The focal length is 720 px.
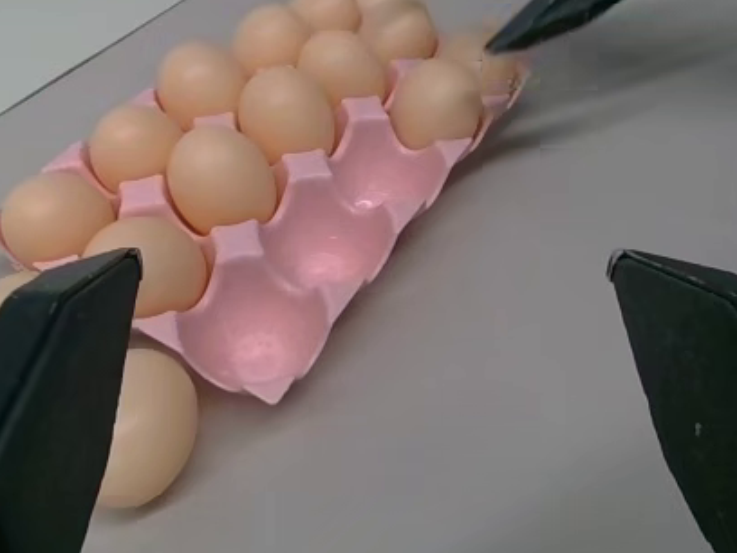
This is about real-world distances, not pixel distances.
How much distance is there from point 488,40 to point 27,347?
29.9 centimetres

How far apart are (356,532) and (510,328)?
98mm

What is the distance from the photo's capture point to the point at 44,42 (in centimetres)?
37.0

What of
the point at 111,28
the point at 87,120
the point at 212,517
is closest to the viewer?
the point at 212,517

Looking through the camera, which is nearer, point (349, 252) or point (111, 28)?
point (349, 252)

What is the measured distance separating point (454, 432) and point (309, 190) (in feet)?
0.331

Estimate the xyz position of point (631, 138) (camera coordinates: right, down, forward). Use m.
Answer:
(0.127, -0.068, 0.353)

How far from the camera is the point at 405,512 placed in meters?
0.217

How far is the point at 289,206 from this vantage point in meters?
0.264

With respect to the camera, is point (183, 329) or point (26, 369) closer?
point (26, 369)

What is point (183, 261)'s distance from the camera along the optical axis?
0.234 m

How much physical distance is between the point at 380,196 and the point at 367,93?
4.9 cm

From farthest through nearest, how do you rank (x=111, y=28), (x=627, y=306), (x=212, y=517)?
1. (x=111, y=28)
2. (x=212, y=517)
3. (x=627, y=306)

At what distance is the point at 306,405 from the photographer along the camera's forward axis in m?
0.240

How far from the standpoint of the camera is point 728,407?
8.1 cm

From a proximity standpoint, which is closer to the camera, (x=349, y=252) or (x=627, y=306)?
(x=627, y=306)

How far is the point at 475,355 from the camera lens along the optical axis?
26.0 cm

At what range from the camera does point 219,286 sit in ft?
0.785

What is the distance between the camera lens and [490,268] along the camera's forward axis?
0.290m

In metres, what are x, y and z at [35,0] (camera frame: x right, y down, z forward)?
(-0.198, -0.164, 0.398)

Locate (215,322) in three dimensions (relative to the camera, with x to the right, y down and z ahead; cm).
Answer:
(-5.2, 1.5, 23.8)

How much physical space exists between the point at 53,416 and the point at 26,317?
0.011m

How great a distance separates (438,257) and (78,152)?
14.8cm
